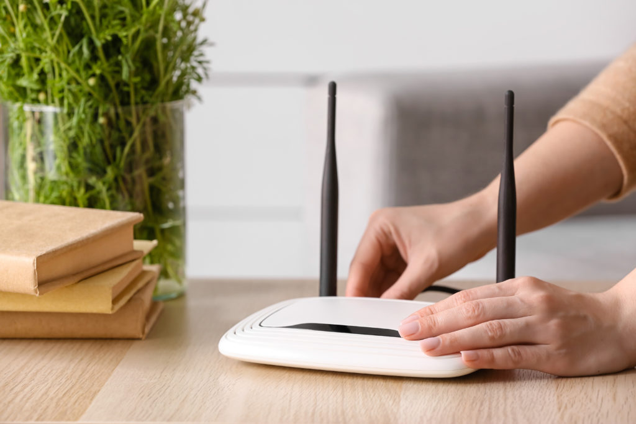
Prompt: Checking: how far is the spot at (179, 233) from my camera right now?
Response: 93.0cm

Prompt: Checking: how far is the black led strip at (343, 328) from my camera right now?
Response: 71.5cm

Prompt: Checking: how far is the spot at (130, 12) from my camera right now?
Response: 84.0cm

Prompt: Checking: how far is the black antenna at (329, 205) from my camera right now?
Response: 81.1cm

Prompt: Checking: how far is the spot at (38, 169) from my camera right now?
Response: 87.5cm

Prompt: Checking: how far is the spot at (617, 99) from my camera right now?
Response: 93.4cm

